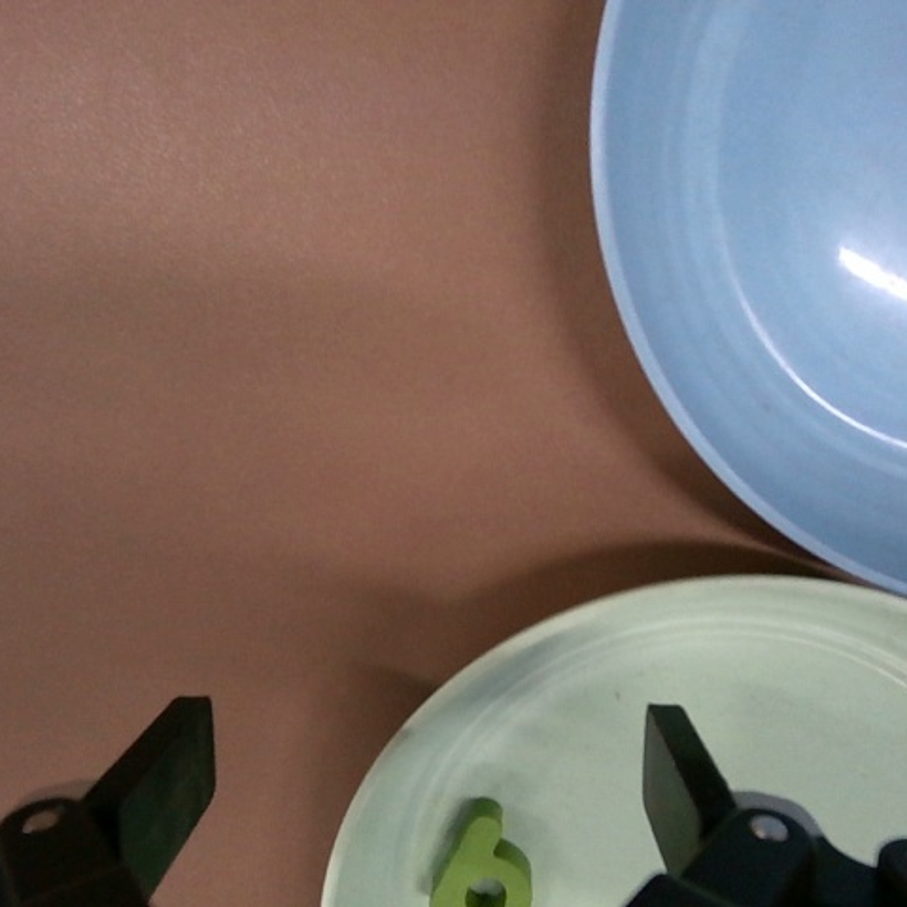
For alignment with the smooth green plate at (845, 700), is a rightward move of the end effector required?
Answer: Yes
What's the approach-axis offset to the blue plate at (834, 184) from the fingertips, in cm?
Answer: ~0.7 centimeters
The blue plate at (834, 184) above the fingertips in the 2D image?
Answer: Yes
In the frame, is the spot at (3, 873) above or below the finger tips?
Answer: Below
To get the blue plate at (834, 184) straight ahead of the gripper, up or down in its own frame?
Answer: Up
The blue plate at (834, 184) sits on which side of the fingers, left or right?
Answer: Right
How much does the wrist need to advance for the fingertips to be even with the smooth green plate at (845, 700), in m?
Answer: ~0.014 meters
